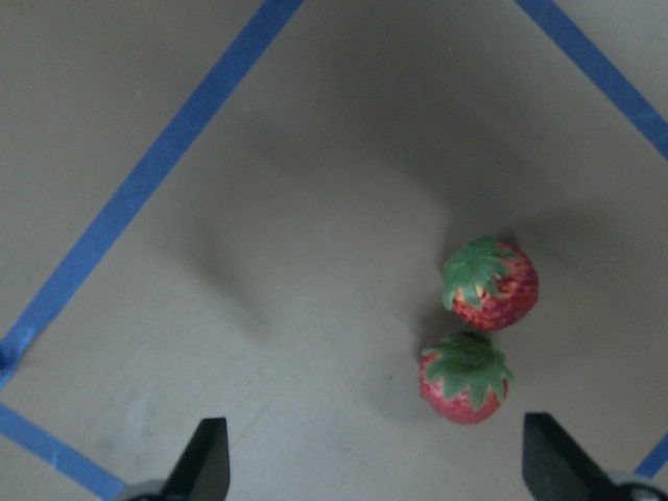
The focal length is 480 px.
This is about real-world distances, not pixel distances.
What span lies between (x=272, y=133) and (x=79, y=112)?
0.065 meters

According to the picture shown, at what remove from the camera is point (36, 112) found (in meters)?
0.161

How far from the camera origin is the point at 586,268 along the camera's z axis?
193 mm

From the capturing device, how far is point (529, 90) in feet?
0.586

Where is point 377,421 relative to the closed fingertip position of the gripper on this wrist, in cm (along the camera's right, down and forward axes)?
(0.5, 1.0, 3.3)

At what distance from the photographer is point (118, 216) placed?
0.556 feet

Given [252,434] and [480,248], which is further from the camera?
[252,434]

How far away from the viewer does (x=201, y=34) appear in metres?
0.163

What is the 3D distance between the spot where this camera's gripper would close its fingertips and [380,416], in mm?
35

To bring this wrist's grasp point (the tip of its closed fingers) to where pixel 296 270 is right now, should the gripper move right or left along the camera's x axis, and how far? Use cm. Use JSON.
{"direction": "left", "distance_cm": 2.6}

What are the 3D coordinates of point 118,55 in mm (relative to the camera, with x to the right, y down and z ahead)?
(-72, -65, 161)

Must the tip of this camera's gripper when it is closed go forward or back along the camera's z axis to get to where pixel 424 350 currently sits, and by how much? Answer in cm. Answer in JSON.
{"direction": "forward", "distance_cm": 3.1}

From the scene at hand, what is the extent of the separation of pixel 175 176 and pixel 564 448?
0.145 m

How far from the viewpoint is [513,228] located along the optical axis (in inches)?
7.37

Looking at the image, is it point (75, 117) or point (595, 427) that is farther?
point (595, 427)

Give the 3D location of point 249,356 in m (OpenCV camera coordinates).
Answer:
(-0.032, 0.039, 0.183)

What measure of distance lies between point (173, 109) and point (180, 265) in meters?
0.055

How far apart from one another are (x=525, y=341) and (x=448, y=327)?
1.31 inches

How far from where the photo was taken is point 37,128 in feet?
0.531

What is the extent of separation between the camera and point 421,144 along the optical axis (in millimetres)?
178

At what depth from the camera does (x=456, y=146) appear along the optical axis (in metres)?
0.179

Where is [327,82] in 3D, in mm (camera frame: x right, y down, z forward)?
(-3, -59, 170)

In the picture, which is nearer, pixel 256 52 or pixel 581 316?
pixel 256 52

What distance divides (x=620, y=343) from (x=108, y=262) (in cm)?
20.4

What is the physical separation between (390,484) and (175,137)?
0.523 feet
